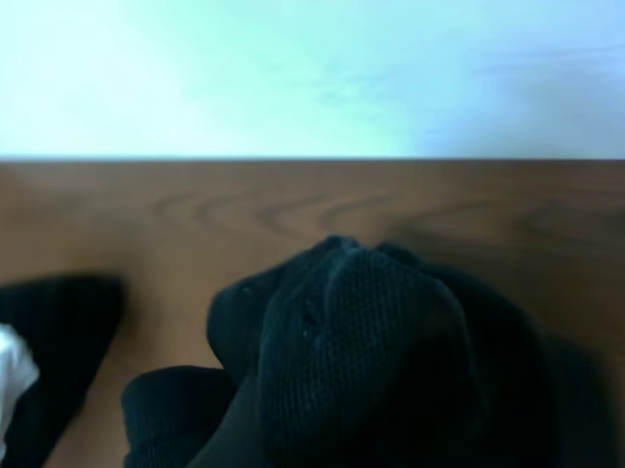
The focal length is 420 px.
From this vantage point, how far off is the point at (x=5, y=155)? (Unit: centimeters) 90
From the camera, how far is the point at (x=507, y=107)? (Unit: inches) 18
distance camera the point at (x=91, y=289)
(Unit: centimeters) 57
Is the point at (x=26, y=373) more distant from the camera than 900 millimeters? Nope.
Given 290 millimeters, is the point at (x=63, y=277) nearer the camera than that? Nope.
